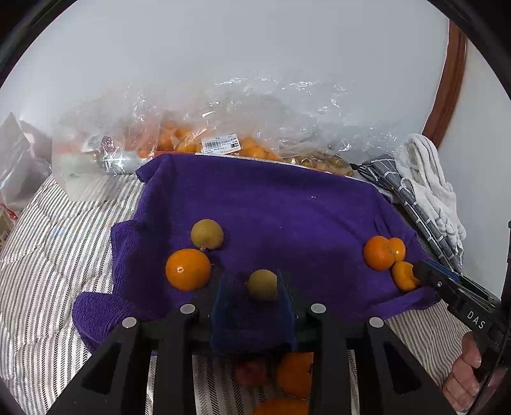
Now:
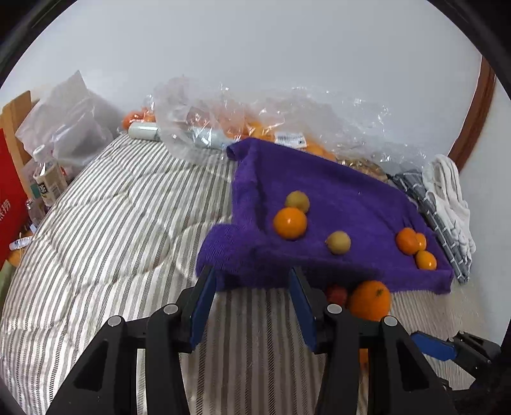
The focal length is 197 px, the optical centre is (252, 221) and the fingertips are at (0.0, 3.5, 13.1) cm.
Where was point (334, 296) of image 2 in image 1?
[249, 371]
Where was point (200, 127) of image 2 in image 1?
[113, 152]
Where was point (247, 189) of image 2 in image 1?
[127, 234]
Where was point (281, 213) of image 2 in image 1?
[172, 259]
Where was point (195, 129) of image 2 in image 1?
[109, 155]
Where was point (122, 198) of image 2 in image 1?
[39, 251]
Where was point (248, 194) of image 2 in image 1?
[127, 241]
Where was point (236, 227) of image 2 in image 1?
[97, 295]
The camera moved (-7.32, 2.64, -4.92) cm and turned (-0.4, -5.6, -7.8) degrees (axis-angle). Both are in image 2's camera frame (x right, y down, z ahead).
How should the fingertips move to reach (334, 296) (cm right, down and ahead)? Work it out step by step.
Match in image 1: (249, 371)
Lens distortion: too large to triangulate
Depth ≈ 14.1 cm
Right of the camera ≈ 6.6 cm
Down from the camera ≈ 6.1 cm
From the fingertips = (right, down, depth) - fingertips = (6.6, 6.1, 14.1) - (0.0, 3.5, 13.1) = (6.6, 2.6, 1.0) cm
Would the fingertips close on that exact spot? no
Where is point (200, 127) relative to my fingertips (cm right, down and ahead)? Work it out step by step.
Match in image 1: (113, 152)
Lens distortion: too large to triangulate
Depth ≈ 27.0 cm
Right of the camera ≈ -8.0 cm
Down from the camera ≈ -14.4 cm
From the fingertips = (right, down, depth) - fingertips = (-8.0, -14.4, 27.0) - (0.0, 3.5, 13.1) = (-8.0, -17.9, 13.9) cm
Would the fingertips close on that exact spot? no
